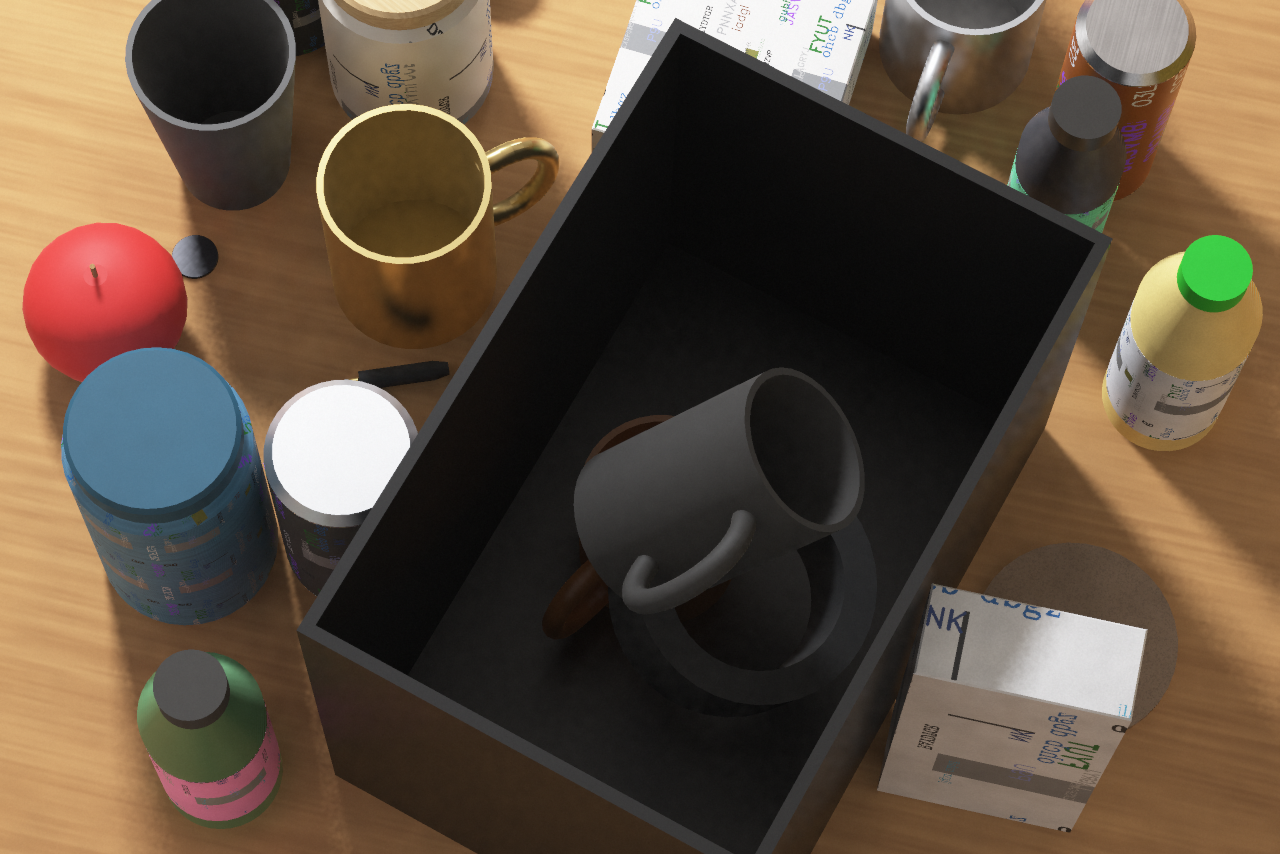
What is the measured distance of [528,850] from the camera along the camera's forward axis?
146.7 cm

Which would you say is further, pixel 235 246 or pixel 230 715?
pixel 235 246

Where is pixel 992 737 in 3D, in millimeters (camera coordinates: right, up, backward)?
(144, -127, -1425)

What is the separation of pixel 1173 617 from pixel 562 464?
0.284 m

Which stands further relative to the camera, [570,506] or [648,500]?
[570,506]

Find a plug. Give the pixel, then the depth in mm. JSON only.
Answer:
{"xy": [404, 374], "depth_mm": 1597}

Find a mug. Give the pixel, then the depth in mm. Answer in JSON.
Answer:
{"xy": [418, 209], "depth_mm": 1630}

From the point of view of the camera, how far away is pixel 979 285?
4.881 feet

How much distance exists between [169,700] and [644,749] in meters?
0.236

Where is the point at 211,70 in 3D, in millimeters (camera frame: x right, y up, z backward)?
(-198, 165, -1612)

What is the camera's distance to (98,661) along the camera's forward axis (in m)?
1.557

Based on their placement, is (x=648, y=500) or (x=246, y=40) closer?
(x=648, y=500)

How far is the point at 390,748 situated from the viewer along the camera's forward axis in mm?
1432

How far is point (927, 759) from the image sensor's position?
4.844 feet

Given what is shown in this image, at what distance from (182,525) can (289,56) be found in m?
0.229

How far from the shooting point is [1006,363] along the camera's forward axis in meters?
1.545

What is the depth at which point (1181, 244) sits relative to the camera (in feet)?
5.362

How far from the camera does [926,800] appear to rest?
1.538m

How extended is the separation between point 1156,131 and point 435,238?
1.101 ft
